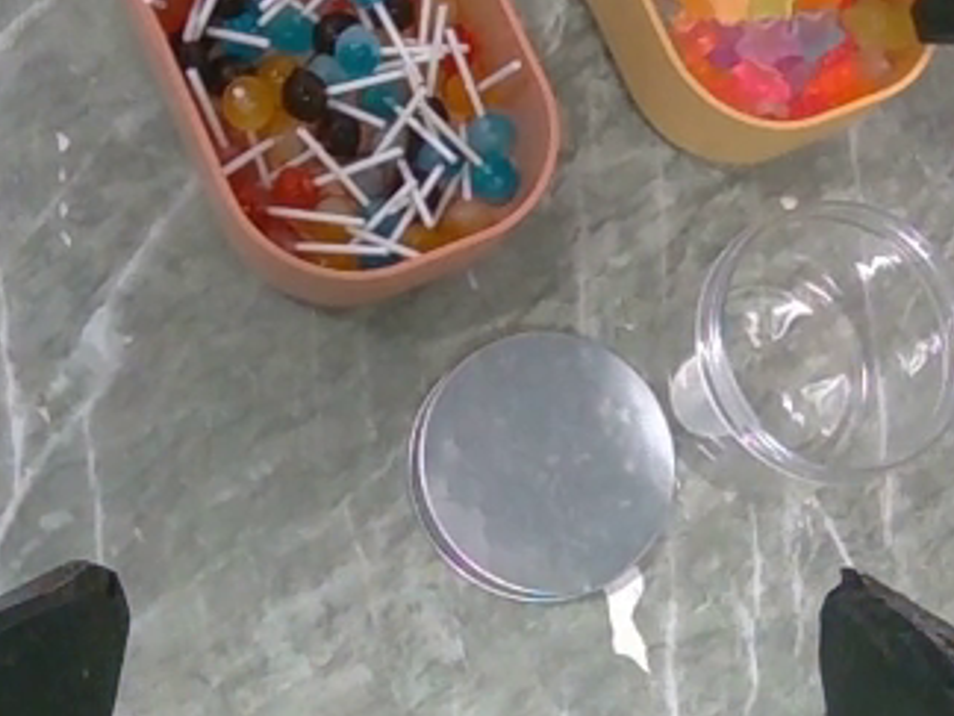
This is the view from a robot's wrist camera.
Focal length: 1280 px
> need width of the round white lid at [543, 464]
No need to be exact.
8 centimeters
> What's the distance from my viewpoint to the round white lid at [543, 464]? No need to be exact.
40 centimeters
